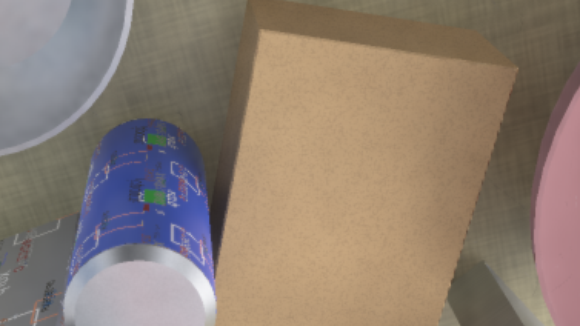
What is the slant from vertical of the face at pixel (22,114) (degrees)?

32 degrees.

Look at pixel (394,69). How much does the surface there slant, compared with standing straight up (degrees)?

90 degrees.

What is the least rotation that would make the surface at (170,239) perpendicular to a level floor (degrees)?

0 degrees.

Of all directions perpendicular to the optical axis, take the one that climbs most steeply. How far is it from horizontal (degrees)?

23 degrees.

